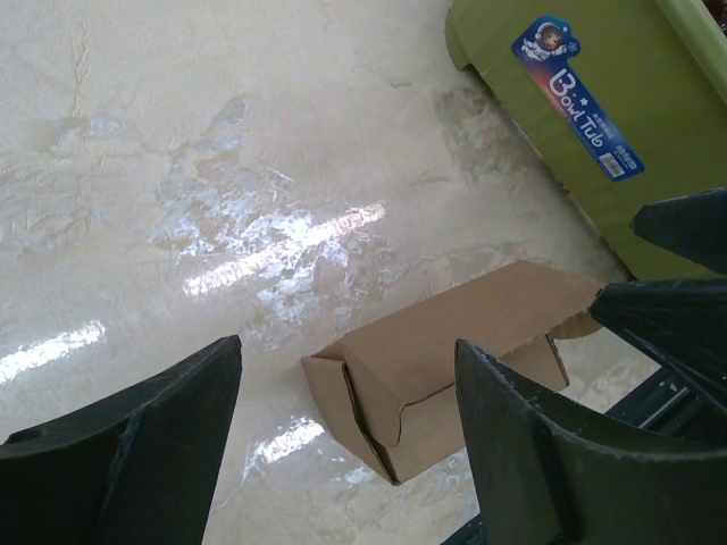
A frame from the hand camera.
In terms of distance to the camera, which is greater: the point at (444, 377) or the point at (345, 100)?
The point at (345, 100).
Is the point at (468, 377) or the point at (359, 100) the nearer one?
The point at (468, 377).
What's the range from the camera to the point at (310, 293), in cm?
29.7 cm.
What's the depth of the point at (340, 267) in this frame, in cm?
30.6 cm.
From the camera, how far is the point at (236, 332), in cm?
27.9 cm.
